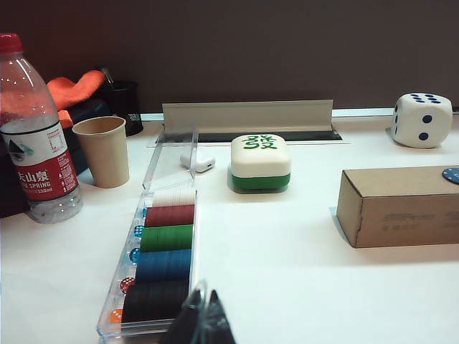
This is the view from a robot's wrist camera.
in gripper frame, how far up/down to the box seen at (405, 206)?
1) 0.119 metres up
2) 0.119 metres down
2
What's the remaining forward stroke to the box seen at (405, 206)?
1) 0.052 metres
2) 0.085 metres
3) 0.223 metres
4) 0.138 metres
3
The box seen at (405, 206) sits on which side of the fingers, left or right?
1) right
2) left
1
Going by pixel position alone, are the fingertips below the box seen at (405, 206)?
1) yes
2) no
1
